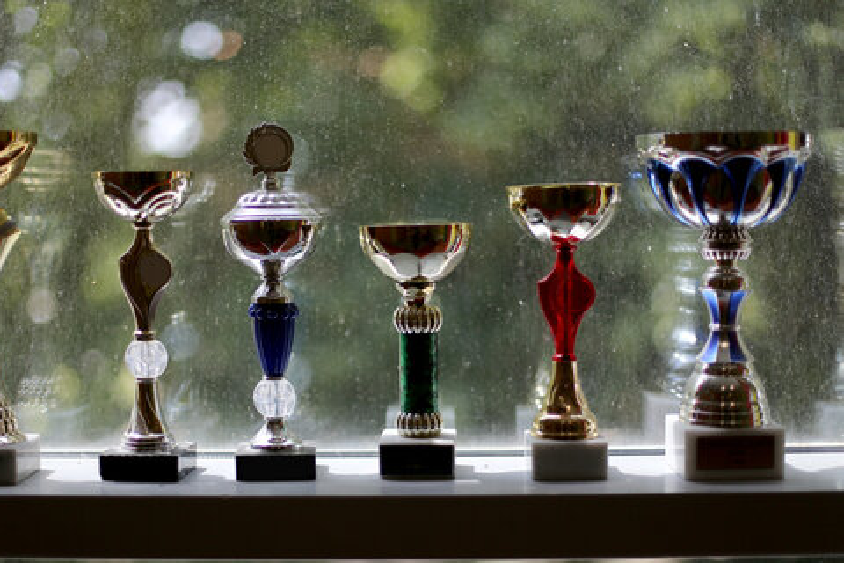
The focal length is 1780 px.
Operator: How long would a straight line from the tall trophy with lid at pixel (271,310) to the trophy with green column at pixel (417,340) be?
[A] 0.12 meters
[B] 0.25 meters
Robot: A
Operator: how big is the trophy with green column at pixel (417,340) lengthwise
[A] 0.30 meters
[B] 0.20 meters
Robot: B
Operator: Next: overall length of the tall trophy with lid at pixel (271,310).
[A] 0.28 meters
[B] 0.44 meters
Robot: A
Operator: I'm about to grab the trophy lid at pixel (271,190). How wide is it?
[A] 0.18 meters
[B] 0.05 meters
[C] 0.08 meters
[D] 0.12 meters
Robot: C
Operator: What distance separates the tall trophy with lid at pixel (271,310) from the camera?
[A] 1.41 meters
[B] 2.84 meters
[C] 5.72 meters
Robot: A
